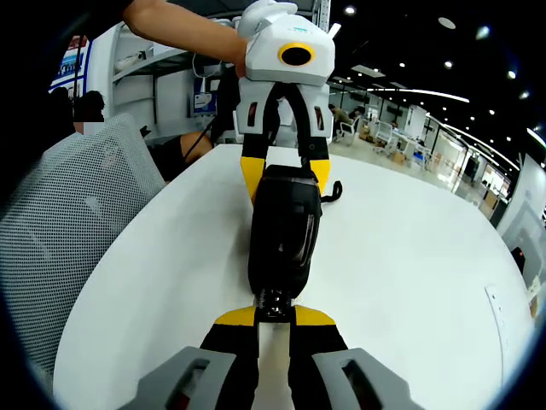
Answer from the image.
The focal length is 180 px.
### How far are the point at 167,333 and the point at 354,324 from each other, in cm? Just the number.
14.7

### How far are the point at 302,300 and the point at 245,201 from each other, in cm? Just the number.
15.8

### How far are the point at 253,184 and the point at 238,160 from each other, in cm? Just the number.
24.8

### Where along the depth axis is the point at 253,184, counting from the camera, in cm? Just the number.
15.3

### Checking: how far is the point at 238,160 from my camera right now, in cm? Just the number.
37.3

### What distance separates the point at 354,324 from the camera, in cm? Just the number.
12.0

